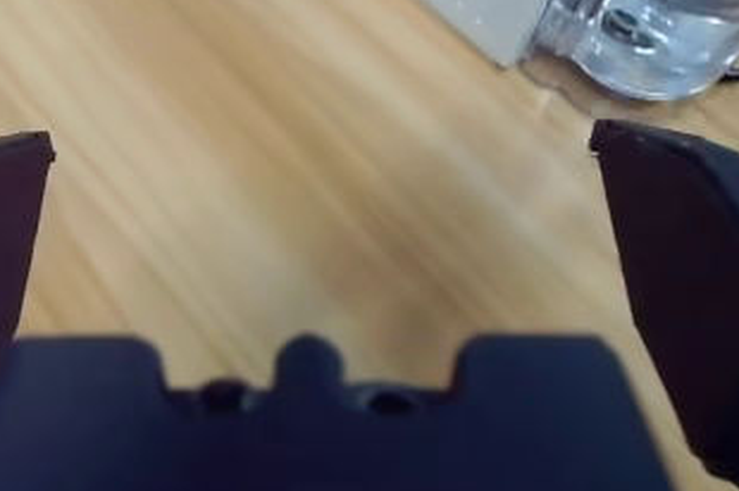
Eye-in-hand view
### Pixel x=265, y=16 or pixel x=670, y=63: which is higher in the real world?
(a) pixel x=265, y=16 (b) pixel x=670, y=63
(b) pixel x=670, y=63

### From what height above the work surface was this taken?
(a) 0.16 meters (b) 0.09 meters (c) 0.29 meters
(c) 0.29 meters

